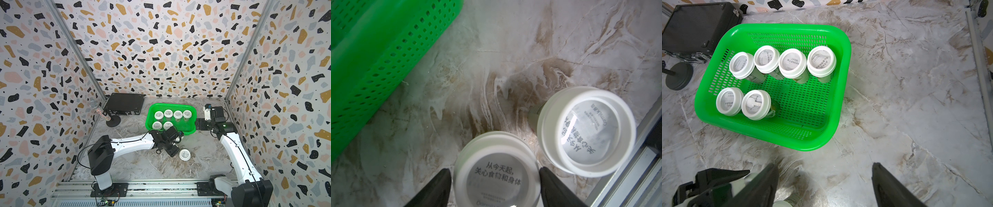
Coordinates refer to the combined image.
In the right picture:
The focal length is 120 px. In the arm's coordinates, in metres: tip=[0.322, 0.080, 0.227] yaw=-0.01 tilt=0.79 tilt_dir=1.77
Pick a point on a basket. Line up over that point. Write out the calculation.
Basket: pixel (787, 141)
Spot straight below the gripper: (843, 151)
Gap right in the image ~ -0.100 m
Gap up in the image ~ 0.020 m
Image right, in the arm's axes = (cos(yaw), sin(yaw)) = (cos(-0.01), sin(-0.01)) = (1.000, -0.010)
Image up, in the arm's axes = (-sin(yaw), cos(yaw)) = (0.010, 1.000)
Move = gap right * image right + gap up * image up = -0.100 * (1.000, -0.010) + 0.020 * (0.010, 1.000) = (-0.100, 0.021) m
Goal = tip + move = (0.322, 0.080) + (-0.100, 0.021) = (0.222, 0.101) m
Length of the move = sqrt((-0.100)**2 + 0.021**2) = 0.102 m
Lined up before the move (within 0.02 m)? 0.102 >= 0.02, so no
